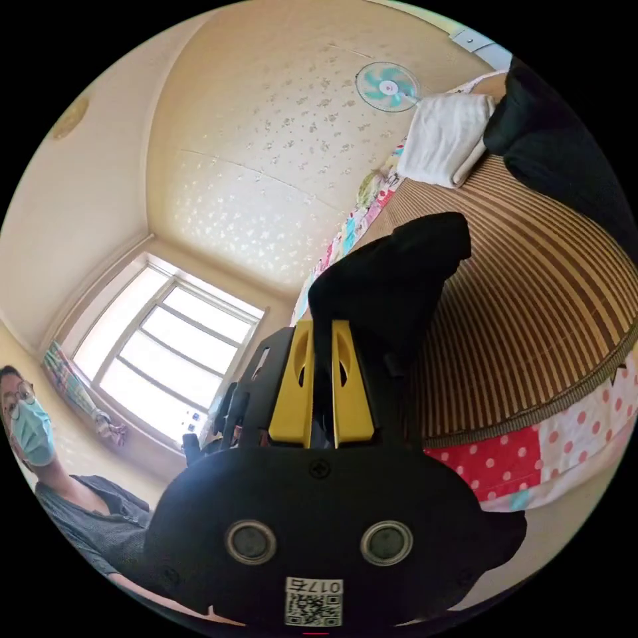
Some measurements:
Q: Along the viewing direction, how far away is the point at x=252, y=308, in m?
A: ~2.172 m.
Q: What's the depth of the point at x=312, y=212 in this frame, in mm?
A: ~1431 mm.
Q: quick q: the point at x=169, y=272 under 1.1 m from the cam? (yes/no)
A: No.
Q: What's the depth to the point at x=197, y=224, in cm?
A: ~172.7 cm.
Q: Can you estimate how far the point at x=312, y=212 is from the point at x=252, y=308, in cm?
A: ~129.2 cm.
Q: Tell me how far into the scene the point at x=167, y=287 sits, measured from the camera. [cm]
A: ~198.7 cm.
